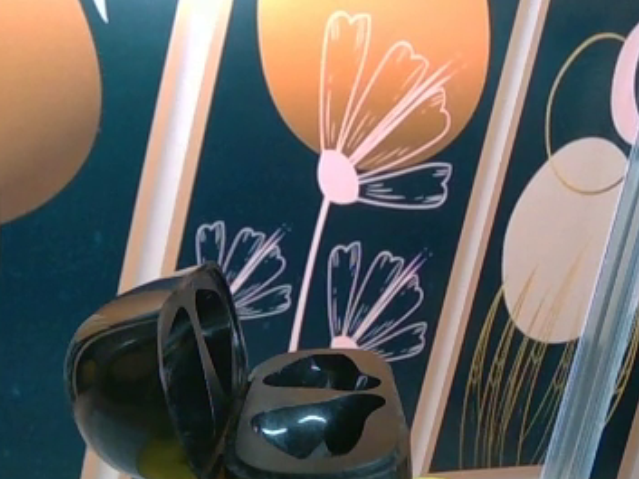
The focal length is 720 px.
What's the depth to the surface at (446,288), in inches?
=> Around 29.7 in
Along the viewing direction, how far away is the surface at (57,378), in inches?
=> Around 21.3 in
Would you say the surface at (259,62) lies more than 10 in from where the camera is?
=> Yes
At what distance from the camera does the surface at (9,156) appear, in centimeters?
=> Around 49.3 cm
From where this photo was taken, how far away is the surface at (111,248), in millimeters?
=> Around 546 mm
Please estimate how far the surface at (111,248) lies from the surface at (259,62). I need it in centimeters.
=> Around 19.1 cm
